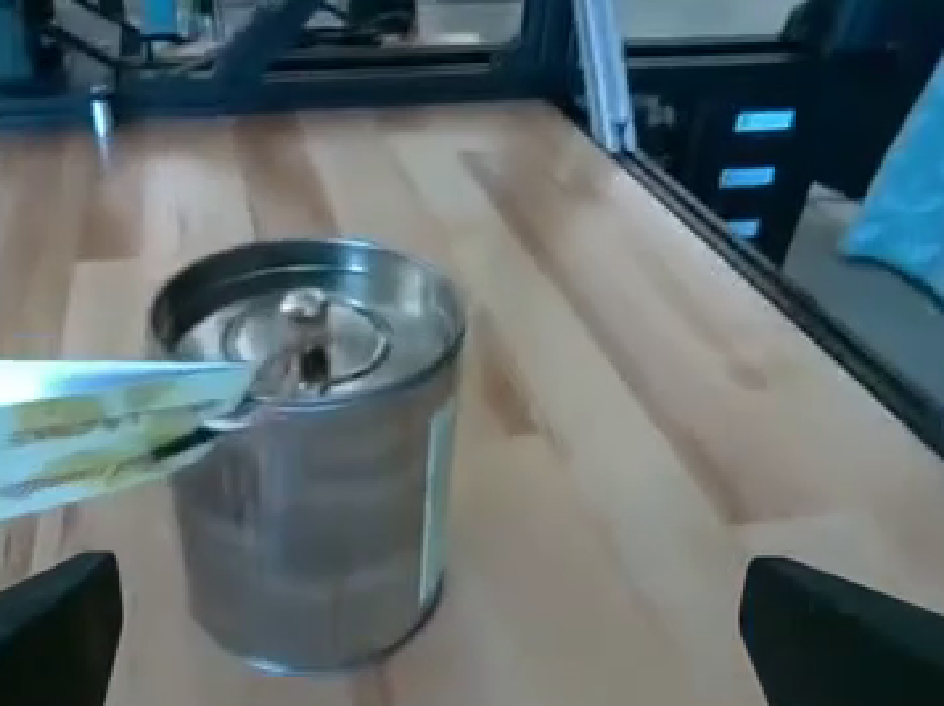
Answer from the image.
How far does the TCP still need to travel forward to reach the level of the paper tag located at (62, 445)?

1.7 inches

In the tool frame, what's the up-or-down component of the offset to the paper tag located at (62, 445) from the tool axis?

Up 0.3 inches

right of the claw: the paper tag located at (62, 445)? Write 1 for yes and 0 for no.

0

